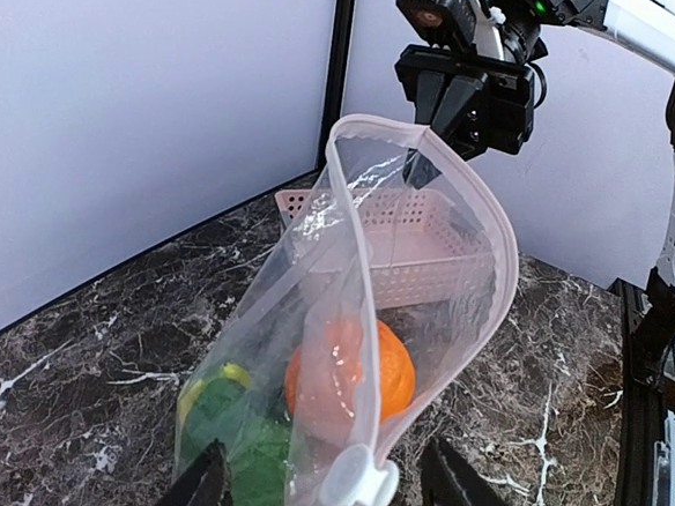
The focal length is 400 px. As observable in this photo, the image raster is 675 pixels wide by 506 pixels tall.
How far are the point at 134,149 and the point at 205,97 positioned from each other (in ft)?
0.487

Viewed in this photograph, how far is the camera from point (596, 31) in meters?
0.259

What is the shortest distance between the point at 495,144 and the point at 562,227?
1.844ft

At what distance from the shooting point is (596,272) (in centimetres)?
71.3

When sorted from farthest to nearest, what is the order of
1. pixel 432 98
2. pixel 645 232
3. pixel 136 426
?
pixel 645 232 > pixel 136 426 > pixel 432 98

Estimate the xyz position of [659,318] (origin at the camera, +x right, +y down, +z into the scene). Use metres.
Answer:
(0.482, 0.098, 0.453)

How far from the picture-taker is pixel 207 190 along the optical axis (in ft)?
2.197

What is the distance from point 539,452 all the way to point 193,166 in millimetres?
641

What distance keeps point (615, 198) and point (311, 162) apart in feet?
2.212

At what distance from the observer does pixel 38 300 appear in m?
0.442

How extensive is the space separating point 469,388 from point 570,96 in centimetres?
55.4

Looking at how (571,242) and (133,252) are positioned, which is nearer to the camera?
(133,252)

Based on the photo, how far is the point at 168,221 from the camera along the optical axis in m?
0.616

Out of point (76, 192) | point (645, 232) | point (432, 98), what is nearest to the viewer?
point (432, 98)

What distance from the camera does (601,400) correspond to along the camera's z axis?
42.3 centimetres

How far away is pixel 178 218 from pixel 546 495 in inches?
25.79

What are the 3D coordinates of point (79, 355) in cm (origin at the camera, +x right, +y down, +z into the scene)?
(-29.8, 12.0, 38.1)

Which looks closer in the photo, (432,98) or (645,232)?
(432,98)

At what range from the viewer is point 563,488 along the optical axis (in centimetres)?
31.9

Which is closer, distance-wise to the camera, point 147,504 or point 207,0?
point 147,504

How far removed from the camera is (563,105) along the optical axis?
24.53 inches

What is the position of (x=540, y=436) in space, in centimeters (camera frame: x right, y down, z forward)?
(23.1, 20.6, 37.7)

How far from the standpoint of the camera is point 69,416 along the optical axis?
315 mm
